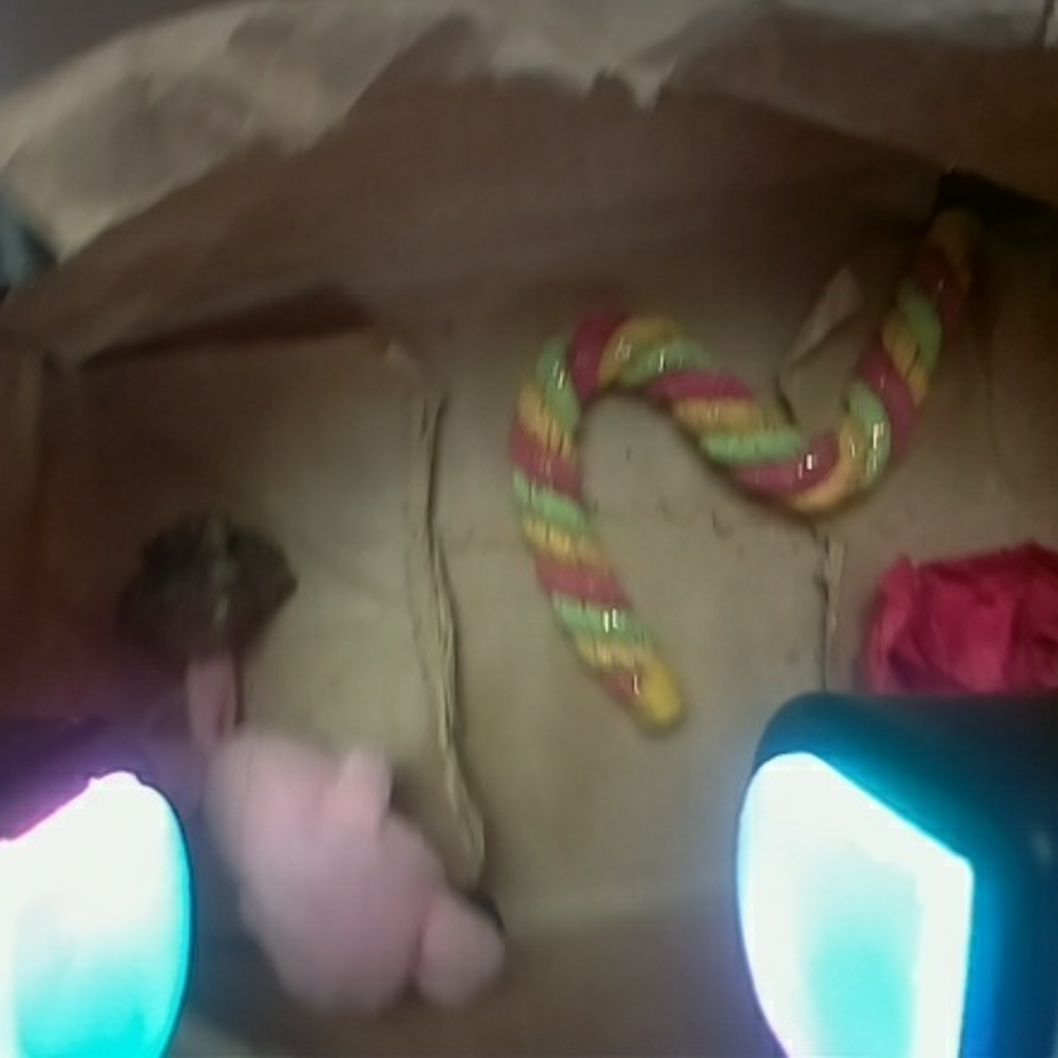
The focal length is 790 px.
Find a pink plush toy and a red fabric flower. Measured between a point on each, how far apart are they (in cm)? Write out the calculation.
Pink plush toy: at (336, 867), depth ≈ 16.1 cm
Red fabric flower: at (984, 618), depth ≈ 16.7 cm
Difference in the image plane ≈ 15.0 cm
Depth difference = 16.7 − 16.1 = 0.6 cm
Straight-line distance = √(difference in the image plane² + depth difference²) = √(15.0² + 0.6²) = 15.0 cm
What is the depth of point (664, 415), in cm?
21.4
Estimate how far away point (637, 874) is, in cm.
20.1
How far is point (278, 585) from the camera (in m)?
0.208
